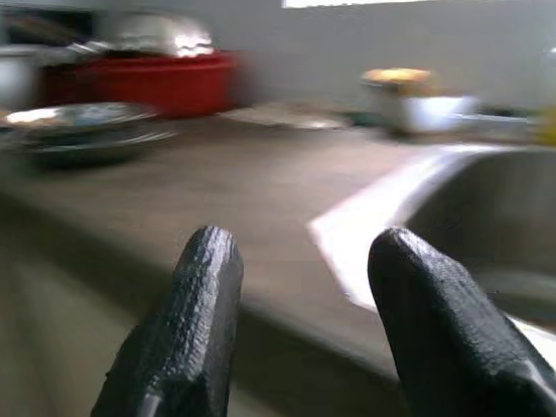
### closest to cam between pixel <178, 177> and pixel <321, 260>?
pixel <321, 260>

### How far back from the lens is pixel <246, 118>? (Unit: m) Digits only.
0.79

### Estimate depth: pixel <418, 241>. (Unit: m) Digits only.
0.09

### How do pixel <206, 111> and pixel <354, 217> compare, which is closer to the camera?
pixel <354, 217>

